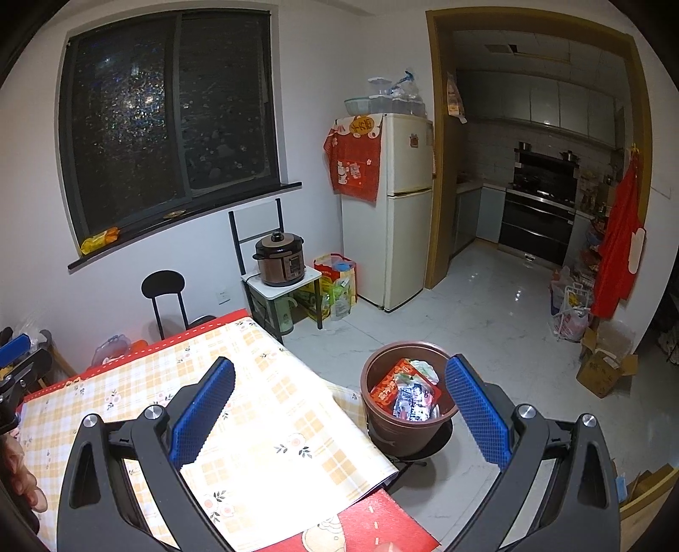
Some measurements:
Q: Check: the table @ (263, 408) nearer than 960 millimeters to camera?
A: yes
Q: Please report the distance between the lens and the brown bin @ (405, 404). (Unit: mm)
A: Maybe 557 millimeters.
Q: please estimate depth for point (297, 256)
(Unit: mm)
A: 1441 millimeters from the camera.
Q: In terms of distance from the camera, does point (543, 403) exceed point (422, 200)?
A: no
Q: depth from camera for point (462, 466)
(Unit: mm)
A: 876 millimeters from the camera.
